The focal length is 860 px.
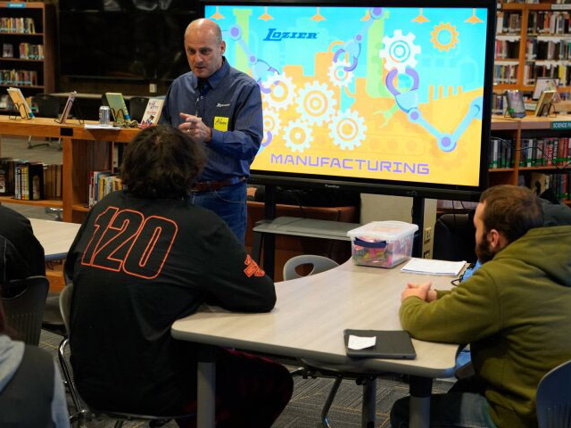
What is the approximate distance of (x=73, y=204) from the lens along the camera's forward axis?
5.64 metres

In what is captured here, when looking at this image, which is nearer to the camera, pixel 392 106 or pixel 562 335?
pixel 562 335

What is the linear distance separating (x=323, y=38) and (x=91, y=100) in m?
7.77

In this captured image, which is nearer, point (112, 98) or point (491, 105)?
point (491, 105)

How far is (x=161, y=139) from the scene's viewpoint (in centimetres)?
258

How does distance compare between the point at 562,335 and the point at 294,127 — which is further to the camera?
the point at 294,127

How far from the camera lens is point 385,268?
3341 mm

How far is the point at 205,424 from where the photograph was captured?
249 cm

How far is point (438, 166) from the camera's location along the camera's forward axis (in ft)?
14.6

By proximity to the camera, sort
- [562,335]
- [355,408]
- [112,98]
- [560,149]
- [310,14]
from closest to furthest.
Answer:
[562,335] < [355,408] < [310,14] < [112,98] < [560,149]

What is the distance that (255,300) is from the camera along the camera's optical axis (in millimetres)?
2598

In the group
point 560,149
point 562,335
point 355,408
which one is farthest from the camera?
point 560,149

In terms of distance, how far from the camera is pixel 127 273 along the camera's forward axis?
2.44 metres

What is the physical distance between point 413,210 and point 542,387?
2412 mm

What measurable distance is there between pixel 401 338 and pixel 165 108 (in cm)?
228

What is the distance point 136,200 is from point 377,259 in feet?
3.73

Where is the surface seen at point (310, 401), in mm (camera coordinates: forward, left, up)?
(3960, -113, -865)

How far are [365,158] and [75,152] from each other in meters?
2.06

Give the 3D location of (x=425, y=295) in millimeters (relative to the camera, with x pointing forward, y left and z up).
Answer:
(2707, -438, -256)

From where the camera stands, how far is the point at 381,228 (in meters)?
3.48

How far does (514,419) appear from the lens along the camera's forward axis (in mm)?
2404

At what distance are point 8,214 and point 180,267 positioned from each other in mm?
755

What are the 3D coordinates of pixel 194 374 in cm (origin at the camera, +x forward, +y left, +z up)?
(257, 27, -48)
